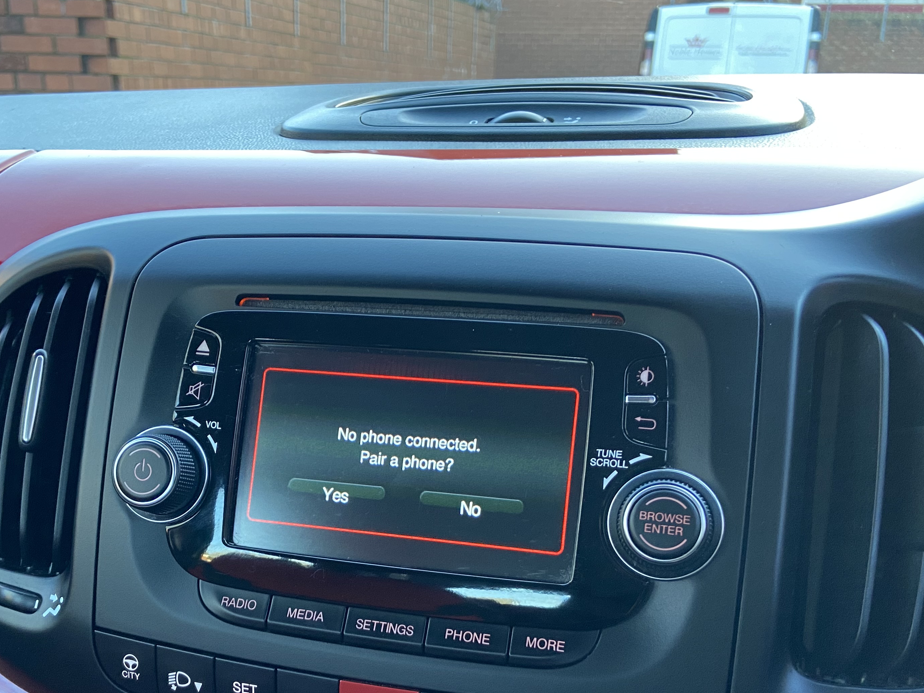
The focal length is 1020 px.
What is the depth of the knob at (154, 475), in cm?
33.1
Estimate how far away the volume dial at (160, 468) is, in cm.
33.1
